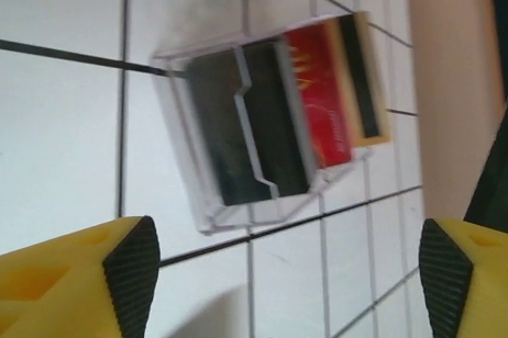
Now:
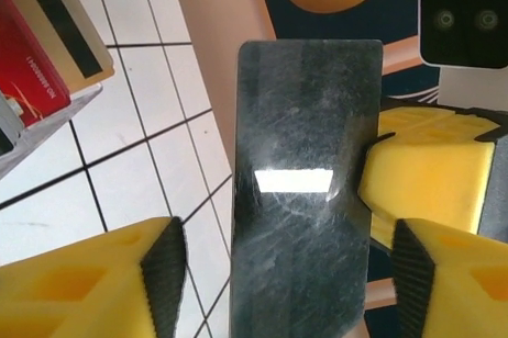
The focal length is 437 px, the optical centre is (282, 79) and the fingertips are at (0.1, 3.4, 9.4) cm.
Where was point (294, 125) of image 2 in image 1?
out of view
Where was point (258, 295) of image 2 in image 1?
out of view
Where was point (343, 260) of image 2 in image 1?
out of view
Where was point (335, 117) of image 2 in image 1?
out of view
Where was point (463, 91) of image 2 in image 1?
out of view
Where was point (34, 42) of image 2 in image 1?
[339, 97]
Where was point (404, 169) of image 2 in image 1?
out of view
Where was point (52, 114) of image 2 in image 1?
[334, 166]
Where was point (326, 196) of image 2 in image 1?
out of view
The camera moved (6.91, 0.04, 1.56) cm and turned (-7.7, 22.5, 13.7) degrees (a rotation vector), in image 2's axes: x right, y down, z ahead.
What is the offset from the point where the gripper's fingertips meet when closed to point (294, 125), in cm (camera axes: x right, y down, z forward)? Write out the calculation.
In image 1: out of view, so can't triangulate
Estimated depth ≈ 11.1 cm
Right of the camera = (x - centre x) × depth / focal length = (294 - 282) × 11.1 / 437 = 0.3 cm
Down from the camera = (y - centre y) × depth / focal length = (125 - 79) × 11.1 / 437 = 1.2 cm
Offset = (right, down, depth) - fingertips = (0.3, 1.2, 11.1) - (0.1, 3.4, 9.4) = (0.2, -2.2, 1.7) cm
Would closing now pinch that exact spot? no
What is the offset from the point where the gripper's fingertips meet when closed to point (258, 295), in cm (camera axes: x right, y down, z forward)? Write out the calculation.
In image 1: out of view, so can't triangulate
Estimated depth ≈ 11.2 cm
Right of the camera = (x - centre x) × depth / focal length = (258 - 282) × 11.2 / 437 = -0.6 cm
Down from the camera = (y - centre y) × depth / focal length = (295 - 79) × 11.2 / 437 = 5.5 cm
Offset = (right, down, depth) - fingertips = (-0.6, 5.5, 11.2) - (0.1, 3.4, 9.4) = (-0.7, 2.1, 1.8) cm
Would closing now pinch that exact spot? no
